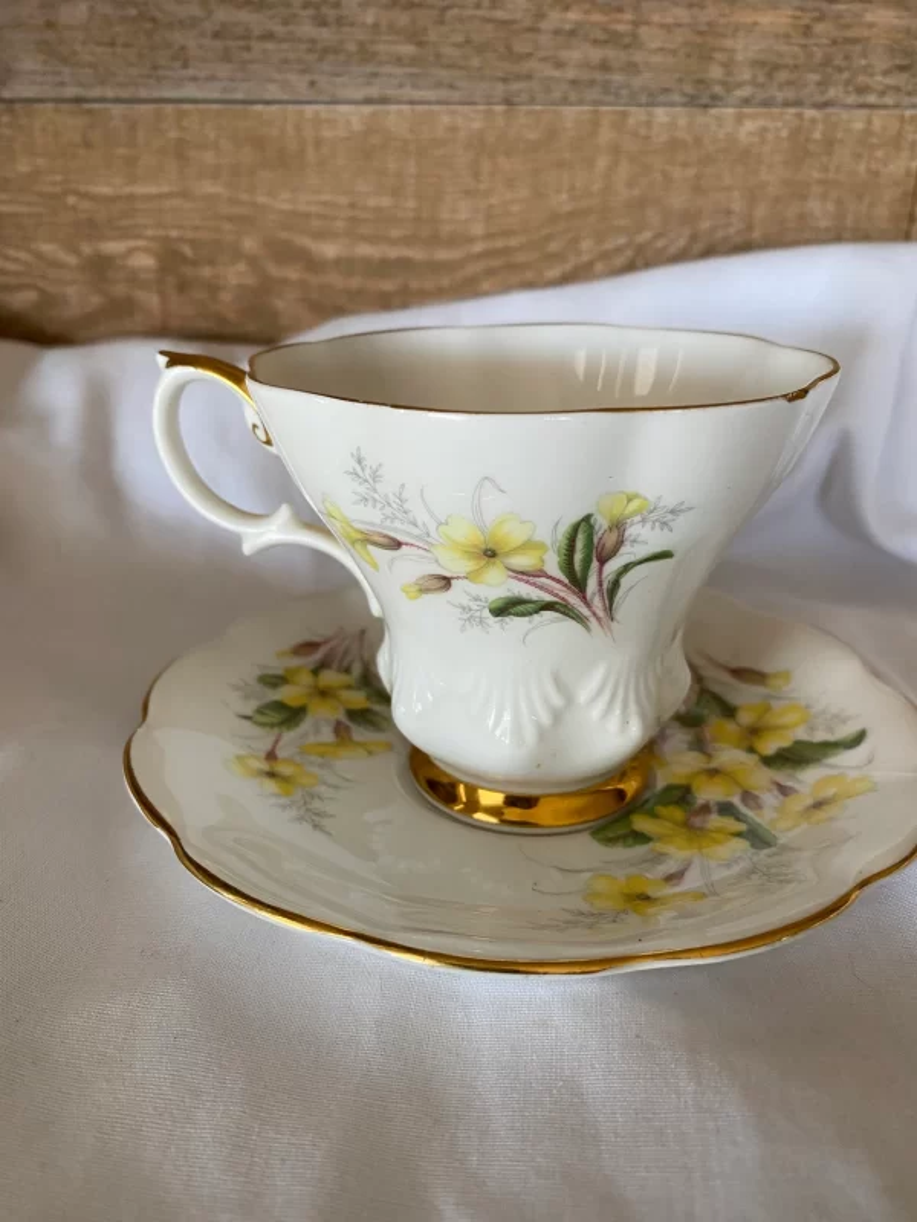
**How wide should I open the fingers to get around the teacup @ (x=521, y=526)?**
approximately 8.3cm

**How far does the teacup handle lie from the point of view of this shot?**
approximately 25.1cm

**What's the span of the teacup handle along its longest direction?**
approximately 5.6cm

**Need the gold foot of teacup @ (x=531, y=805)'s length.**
approximately 3.4cm

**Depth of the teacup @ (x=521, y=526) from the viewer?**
approximately 20.5cm

